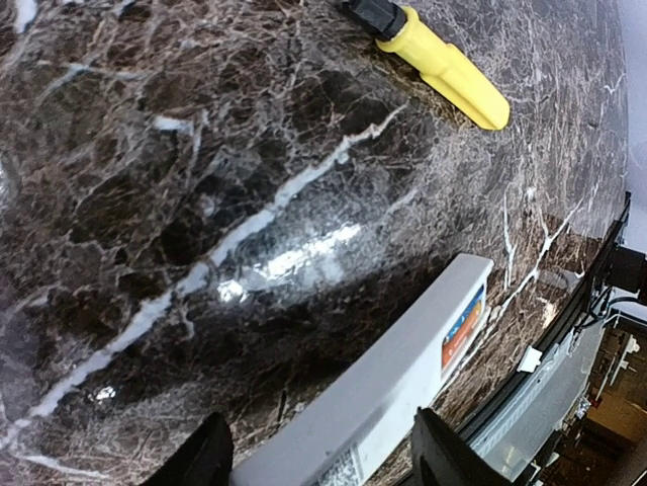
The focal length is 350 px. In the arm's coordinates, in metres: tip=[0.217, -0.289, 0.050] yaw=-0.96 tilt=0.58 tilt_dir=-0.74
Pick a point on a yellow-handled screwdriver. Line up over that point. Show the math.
Yellow-handled screwdriver: at (396, 27)
Spot straight below the gripper: (323, 428)
Gap right in the picture ≈ 0.045 m
Gap up in the picture ≈ 0.118 m
Picture right, in the arm's axes = (cos(yaw), sin(yaw)) = (cos(-0.96), sin(-0.96)) = (0.574, -0.819)
Picture up, in the arm's axes = (-sin(yaw), cos(yaw)) = (0.819, 0.574)
Move = gap right × picture right + gap up × picture up = 0.045 × (0.574, -0.819) + 0.118 × (0.819, 0.574) = (0.122, 0.031) m
Target = tip + move = (0.217, -0.289) + (0.122, 0.031) = (0.339, -0.258) m
Distance to move = √(0.122² + 0.031²) = 0.126 m
Lined up already (within 0.02 m)? 0.126 ≥ 0.02, so no
